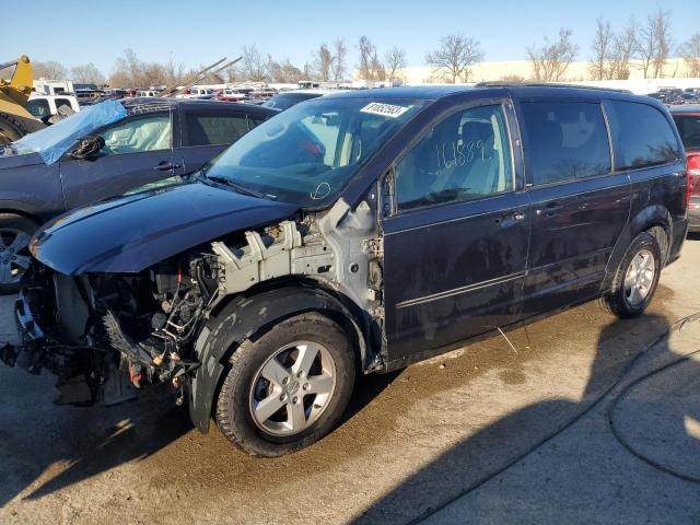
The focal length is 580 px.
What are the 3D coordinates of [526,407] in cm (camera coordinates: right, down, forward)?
(109, 89, 360)

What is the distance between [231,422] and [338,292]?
33.9 inches

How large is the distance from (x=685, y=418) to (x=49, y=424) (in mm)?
3741

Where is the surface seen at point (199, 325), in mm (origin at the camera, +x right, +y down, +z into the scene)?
(-758, 317, 2941)

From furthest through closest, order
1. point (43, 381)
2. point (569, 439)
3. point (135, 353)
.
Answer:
point (43, 381), point (569, 439), point (135, 353)

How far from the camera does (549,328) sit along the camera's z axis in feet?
15.9

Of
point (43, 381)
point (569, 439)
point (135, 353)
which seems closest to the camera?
point (135, 353)

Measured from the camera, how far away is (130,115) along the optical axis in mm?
6121

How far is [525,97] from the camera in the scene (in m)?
3.86

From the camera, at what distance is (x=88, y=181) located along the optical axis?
5730mm

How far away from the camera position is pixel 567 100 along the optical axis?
4125mm

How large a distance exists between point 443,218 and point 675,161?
280 centimetres

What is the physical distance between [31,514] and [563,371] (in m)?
3.30

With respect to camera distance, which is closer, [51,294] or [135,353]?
[135,353]

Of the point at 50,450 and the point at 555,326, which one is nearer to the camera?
the point at 50,450

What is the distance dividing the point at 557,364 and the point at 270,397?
7.31ft

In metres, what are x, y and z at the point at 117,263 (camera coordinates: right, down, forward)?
(-1.06, 0.00, 2.67)

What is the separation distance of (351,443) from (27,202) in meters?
4.14

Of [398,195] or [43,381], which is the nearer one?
[398,195]

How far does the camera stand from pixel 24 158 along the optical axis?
18.3 ft

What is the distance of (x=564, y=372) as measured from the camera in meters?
4.07

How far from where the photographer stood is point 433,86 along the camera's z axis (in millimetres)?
3926

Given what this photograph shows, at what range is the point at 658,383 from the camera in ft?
12.8
